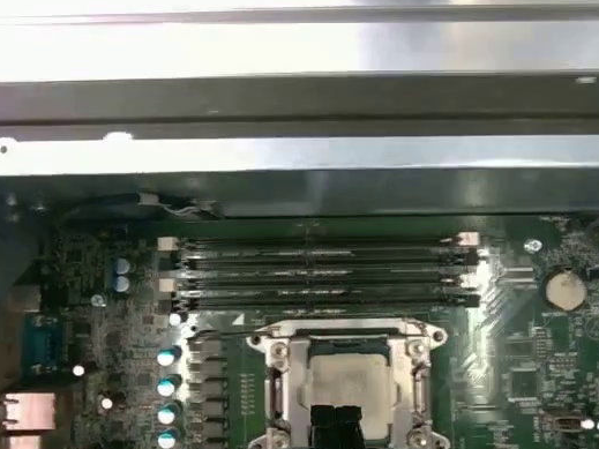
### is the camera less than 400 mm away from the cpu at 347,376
yes

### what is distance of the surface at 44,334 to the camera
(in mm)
The depth at the surface at 44,334 is 229 mm.

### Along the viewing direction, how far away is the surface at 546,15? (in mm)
Measured from the camera, the surface at 546,15 is 274 mm away.

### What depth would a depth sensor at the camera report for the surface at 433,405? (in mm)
Judging by eye, the surface at 433,405 is 230 mm from the camera.

